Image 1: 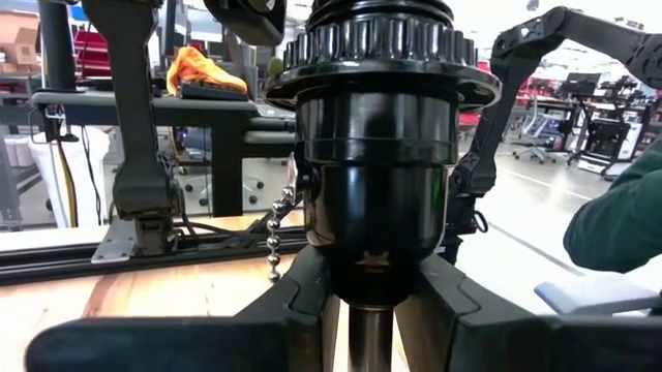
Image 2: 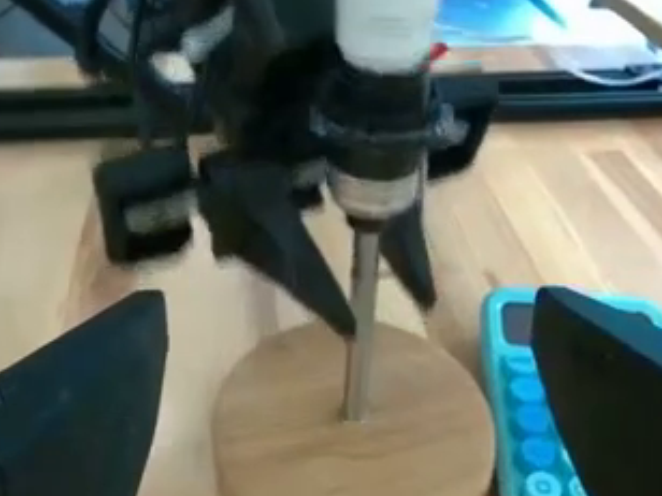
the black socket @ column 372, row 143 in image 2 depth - 245 millimeters
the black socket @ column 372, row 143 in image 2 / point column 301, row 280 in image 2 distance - 70 millimeters
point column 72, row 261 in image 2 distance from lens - 529 millimeters
